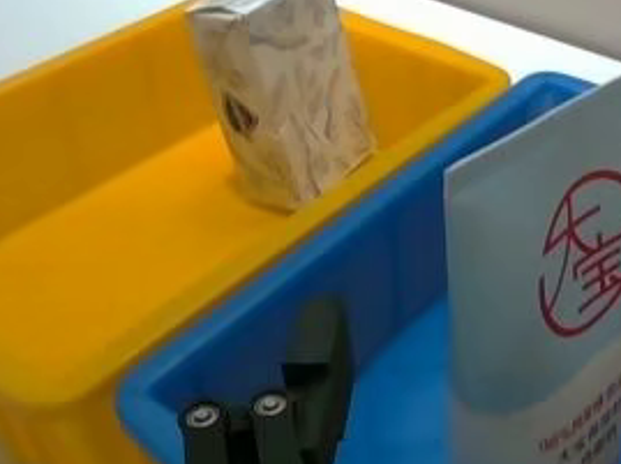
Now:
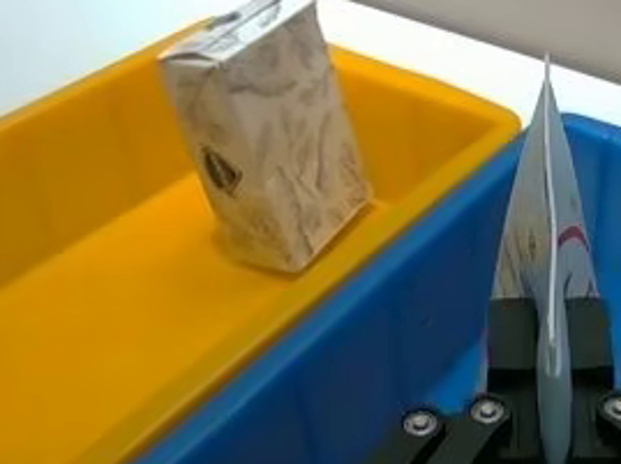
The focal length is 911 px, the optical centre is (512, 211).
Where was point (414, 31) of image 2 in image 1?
[417, 3]
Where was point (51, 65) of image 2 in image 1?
[78, 26]
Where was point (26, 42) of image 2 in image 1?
[54, 4]
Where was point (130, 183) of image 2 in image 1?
[154, 130]
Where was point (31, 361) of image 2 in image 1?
[64, 281]
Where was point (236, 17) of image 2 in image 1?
out of view
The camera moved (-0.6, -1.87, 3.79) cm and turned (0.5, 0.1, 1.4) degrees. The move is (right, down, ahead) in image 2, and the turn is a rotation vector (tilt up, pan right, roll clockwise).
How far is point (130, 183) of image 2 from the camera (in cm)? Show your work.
Same point in image 1: (154, 130)
Lens distortion: small
Corrected for the turn = (154, 130) rotated by (-0.5, -0.1, -1.4) degrees = (151, 147)
Parallax in y = 147 − 183 = -36 px
Pixels from centre = 147 − 211 = -64 px
Depth = (focal length × move down − pixels from centre × move ahead) ÷ parallax = (911 × (-1.87) − (-64) × 3.79) ÷ (-36) = (-1703.57 − (-242.56)) ÷ (-36) = -1461.01 ÷ (-36) = 40.6 cm
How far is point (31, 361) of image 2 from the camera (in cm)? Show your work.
Same point in image 1: (64, 281)
Lens distortion: small
Corrected for the turn = (64, 281) rotated by (-0.5, -0.1, -1.4) degrees = (64, 300)
Parallax in y = 300 − 361 = -61 px
Pixels from centre = 300 − 211 = 89 px
Depth = (focal length × move down − pixels from centre × move ahead) ÷ parallax = (911 × (-1.87) − 89 × 3.79) ÷ (-61) = (-1703.57 − 337.31) ÷ (-61) = -2040.88 ÷ (-61) = 33.5 cm
